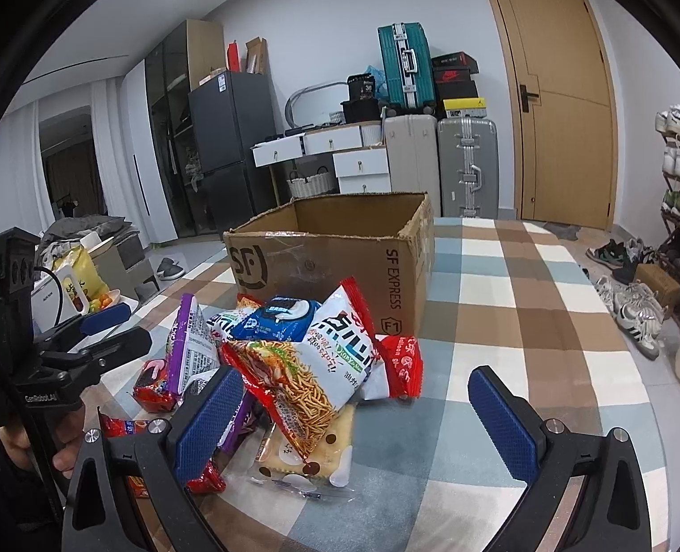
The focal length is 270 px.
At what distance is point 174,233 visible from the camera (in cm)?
278.9

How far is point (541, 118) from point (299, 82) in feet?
6.352

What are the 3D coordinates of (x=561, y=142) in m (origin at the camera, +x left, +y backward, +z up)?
(-1.614, -1.348, 1.041)

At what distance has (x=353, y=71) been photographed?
1701 mm

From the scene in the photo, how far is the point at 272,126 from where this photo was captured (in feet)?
6.937

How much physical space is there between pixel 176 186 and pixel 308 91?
5.529 feet

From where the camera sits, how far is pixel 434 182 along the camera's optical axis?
1.495m

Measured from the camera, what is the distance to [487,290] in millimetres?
281

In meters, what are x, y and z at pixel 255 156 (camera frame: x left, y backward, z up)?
(0.638, -1.830, 0.892)

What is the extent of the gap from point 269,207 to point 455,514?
2.260 metres

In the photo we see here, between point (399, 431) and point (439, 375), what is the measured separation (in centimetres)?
5.8

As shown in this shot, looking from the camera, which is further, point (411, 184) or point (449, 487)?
point (411, 184)

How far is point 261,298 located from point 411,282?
15.6 centimetres

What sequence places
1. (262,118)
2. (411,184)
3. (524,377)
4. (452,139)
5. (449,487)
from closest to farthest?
(449,487)
(524,377)
(452,139)
(411,184)
(262,118)

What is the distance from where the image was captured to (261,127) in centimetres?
200.6

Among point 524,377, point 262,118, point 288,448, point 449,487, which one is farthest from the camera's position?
point 262,118

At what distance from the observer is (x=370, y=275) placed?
0.207m

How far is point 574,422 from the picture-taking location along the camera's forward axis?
11.9 centimetres

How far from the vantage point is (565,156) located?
54.36 inches

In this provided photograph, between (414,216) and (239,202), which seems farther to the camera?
(239,202)

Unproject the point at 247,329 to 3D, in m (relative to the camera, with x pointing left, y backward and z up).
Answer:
(0.079, -0.219, -0.044)

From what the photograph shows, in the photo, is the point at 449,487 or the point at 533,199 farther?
the point at 533,199

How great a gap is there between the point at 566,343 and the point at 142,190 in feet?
12.464
